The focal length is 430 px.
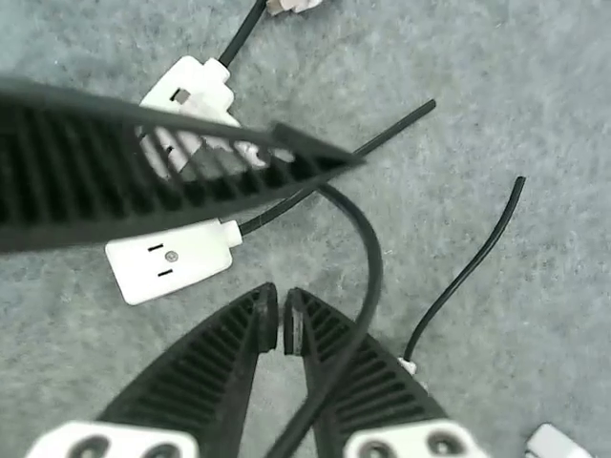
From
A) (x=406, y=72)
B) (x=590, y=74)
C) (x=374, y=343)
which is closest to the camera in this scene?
(x=374, y=343)

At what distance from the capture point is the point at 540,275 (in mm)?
255

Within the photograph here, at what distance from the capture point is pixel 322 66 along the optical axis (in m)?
0.214

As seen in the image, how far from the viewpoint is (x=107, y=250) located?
0.602ft

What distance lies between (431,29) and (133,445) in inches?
9.01

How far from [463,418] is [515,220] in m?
0.118

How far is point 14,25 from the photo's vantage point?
0.183 m

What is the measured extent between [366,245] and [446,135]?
74mm

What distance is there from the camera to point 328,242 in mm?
228

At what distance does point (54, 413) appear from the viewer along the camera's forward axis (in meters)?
0.202

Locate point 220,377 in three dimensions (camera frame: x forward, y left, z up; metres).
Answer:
(0.094, 0.021, -0.032)

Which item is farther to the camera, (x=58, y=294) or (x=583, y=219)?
(x=583, y=219)

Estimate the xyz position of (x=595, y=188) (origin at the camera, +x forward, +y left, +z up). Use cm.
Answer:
(26.3, -17.1, 2.5)

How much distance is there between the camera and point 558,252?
258mm

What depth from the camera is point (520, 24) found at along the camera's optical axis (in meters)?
0.241

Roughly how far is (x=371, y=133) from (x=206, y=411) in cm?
17.0

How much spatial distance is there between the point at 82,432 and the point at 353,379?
5.3cm

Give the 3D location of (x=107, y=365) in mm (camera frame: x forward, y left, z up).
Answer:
(206, 99, -65)

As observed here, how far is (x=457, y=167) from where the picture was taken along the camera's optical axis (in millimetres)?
236

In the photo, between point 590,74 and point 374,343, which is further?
point 590,74

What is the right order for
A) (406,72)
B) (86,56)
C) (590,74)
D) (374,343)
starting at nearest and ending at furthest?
(374,343) → (86,56) → (406,72) → (590,74)

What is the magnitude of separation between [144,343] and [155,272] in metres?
0.044

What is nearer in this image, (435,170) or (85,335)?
(85,335)
